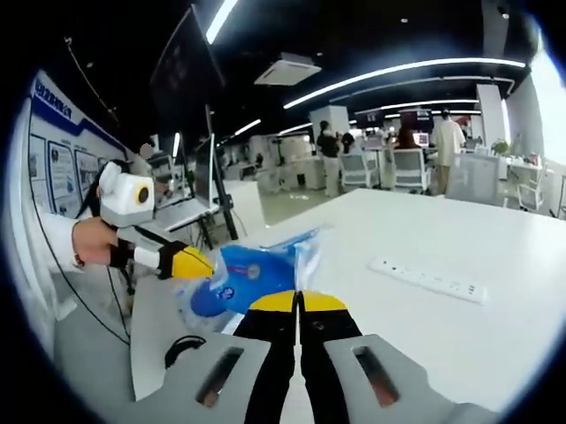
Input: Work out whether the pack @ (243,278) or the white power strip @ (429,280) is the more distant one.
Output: The white power strip.
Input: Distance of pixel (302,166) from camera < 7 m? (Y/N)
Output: Y.
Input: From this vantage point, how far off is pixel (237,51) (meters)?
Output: 1.966 m.
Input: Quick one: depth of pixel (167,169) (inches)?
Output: 152.4 in.
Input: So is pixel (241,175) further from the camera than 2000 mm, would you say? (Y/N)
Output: Y.
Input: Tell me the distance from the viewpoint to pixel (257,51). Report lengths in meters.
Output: 2.098 m.
